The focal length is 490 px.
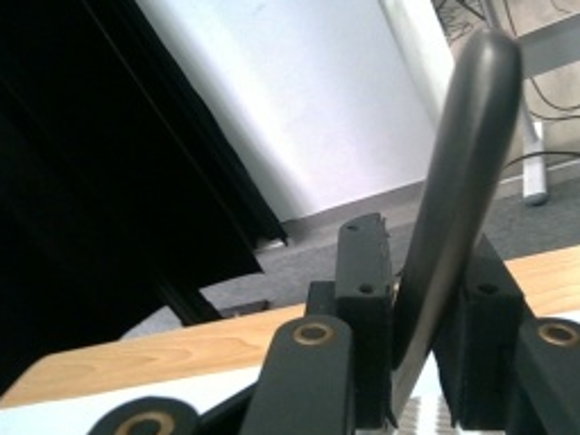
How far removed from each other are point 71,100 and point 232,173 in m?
0.664

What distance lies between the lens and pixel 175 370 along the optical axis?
462mm

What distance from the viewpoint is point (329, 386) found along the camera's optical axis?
0.061 meters

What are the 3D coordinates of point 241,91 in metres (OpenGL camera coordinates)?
(-0.169, 0.456, -1.845)

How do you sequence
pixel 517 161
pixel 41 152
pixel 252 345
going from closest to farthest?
pixel 252 345, pixel 41 152, pixel 517 161

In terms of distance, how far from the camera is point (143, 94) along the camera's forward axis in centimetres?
135.0

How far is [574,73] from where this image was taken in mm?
1975

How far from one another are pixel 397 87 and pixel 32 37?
1.031 metres

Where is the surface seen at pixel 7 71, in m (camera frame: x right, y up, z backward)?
(-0.708, 0.371, -1.375)

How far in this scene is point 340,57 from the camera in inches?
64.08

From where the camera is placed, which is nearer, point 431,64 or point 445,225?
point 445,225

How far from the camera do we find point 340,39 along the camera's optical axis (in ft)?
5.223

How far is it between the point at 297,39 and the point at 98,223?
2.787 feet

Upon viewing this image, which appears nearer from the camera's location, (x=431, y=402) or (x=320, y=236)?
(x=431, y=402)

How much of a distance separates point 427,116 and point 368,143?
0.241m

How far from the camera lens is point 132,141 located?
1431 mm

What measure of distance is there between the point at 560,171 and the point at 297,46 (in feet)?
3.134

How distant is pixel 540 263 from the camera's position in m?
0.319

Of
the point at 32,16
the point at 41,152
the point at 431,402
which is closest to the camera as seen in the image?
the point at 431,402

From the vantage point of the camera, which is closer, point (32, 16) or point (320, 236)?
point (32, 16)

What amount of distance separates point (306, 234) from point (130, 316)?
30.47 inches

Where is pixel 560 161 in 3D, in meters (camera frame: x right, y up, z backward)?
(0.894, 0.185, -1.519)

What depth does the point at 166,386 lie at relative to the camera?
410 mm
